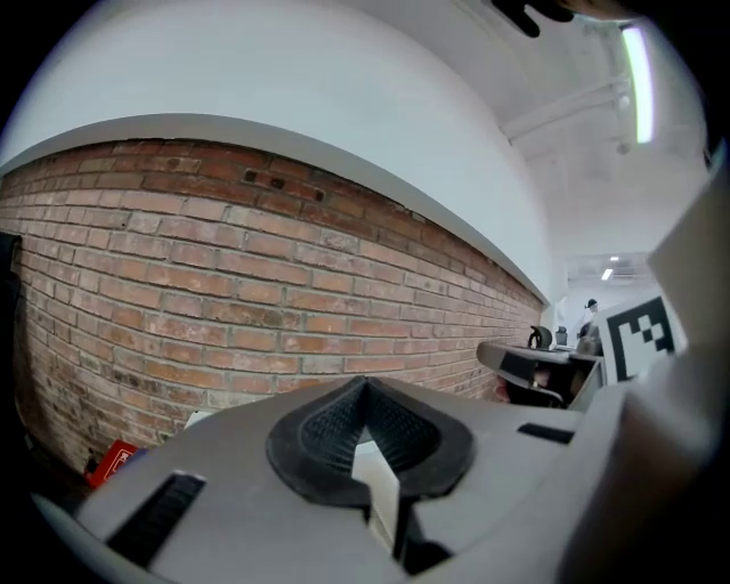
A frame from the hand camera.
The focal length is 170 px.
[INFO] pixel of the brick wall: (228, 297)
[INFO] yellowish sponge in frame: no
